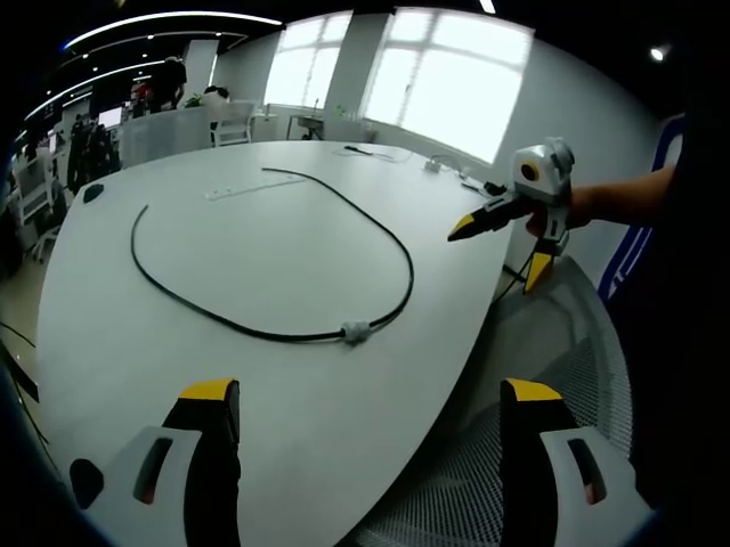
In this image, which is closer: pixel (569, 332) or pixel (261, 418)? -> pixel (261, 418)
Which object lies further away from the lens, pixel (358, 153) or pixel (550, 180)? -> pixel (358, 153)
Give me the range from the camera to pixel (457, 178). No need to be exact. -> around 59 in
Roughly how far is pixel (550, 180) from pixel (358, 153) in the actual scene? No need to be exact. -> around 47 in
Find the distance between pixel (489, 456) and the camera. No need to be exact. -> around 6 in
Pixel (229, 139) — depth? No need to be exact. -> around 93 in
